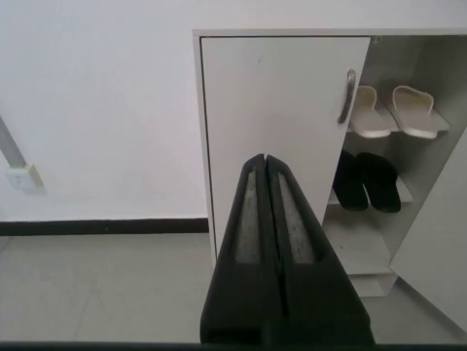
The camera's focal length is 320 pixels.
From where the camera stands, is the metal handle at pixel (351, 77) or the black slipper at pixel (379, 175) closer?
metal handle
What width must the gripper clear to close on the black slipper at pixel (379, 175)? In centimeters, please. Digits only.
10.1
